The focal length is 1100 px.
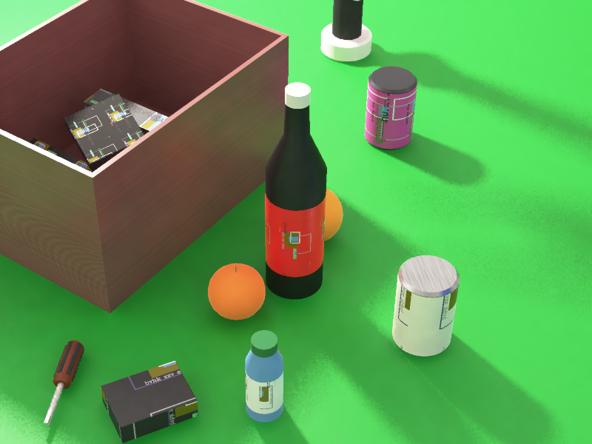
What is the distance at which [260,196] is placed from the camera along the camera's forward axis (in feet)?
5.279

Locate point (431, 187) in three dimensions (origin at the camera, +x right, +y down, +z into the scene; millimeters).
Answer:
(201, -51, 1632)

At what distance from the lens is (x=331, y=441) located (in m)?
1.265

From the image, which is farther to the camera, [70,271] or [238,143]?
[238,143]

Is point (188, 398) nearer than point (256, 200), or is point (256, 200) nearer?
point (188, 398)

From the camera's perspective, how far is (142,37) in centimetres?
170.3

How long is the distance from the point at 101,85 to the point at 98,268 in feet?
1.390

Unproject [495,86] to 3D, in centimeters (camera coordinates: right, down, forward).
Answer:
(33.4, -22.8, 184.7)

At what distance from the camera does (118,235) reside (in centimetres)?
136.8

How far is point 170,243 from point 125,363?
19.7cm

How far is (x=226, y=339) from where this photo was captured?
138.7 cm

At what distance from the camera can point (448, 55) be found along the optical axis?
6.295ft

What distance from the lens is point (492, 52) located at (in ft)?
6.328

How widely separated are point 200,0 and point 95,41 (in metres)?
0.448

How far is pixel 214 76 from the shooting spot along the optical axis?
1.656 m

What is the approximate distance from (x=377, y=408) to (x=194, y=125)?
428 millimetres

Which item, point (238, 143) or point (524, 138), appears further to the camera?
point (524, 138)
